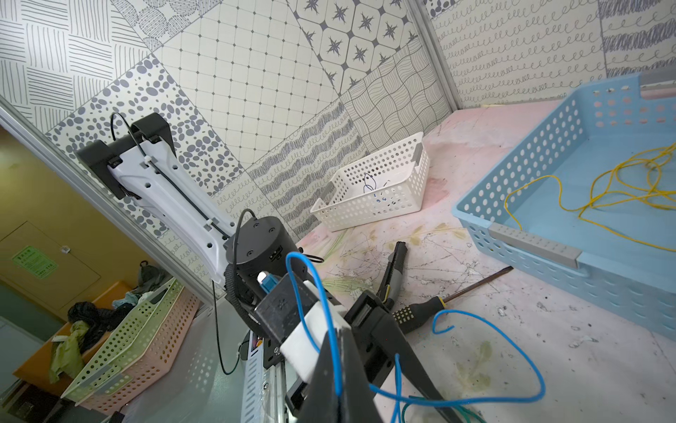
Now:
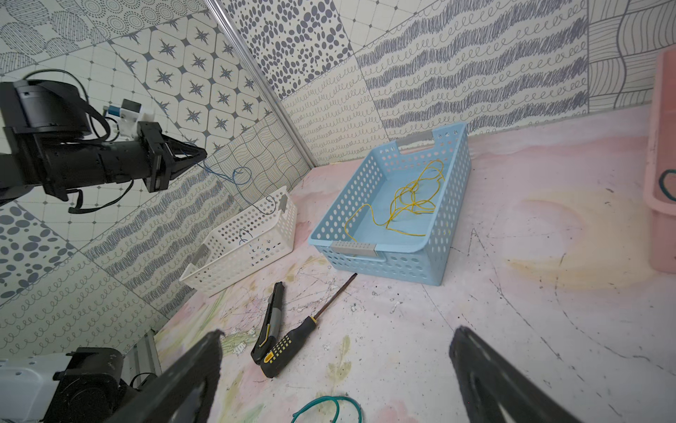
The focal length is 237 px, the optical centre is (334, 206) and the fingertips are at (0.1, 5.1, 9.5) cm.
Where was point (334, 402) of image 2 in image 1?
[463, 415]
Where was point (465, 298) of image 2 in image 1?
out of view
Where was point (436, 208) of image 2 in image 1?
out of view
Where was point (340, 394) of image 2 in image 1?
[470, 408]
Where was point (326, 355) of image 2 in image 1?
[455, 351]
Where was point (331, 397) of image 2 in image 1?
[459, 406]
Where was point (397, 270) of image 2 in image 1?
[603, 295]
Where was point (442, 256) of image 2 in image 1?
out of view
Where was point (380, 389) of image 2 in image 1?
out of view
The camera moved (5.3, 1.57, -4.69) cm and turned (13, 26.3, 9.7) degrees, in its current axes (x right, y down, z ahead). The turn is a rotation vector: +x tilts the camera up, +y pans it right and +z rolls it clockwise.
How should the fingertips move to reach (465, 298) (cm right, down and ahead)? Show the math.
Same point in image 1: out of view, so can't triangulate
Depth by eye ≈ 28.5 cm
Right of the camera ≈ 15.8 cm
Down from the camera ≈ 10.3 cm
Offset = (right, down, depth) - fingertips = (15.8, 10.3, 28.5) - (0.1, 5.1, 9.5) = (15.7, 5.2, 19.0) cm
Between the fingers? no
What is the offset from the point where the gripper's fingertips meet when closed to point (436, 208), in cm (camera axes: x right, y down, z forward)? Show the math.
Same point in image 1: out of view, so can't triangulate
Depth by eye ≈ 29.8 cm
Right of the camera = (x - centre x) * depth / focal length = (436 - 334) * 29.8 / 237 = 12.8 cm
Down from the camera = (y - centre y) * depth / focal length = (208 - 206) * 29.8 / 237 = 0.3 cm
Offset = (right, down, depth) - fingertips = (12.8, 0.3, 29.8) - (0.1, 5.1, 9.5) = (12.7, -4.8, 20.3) cm
Between the fingers? no
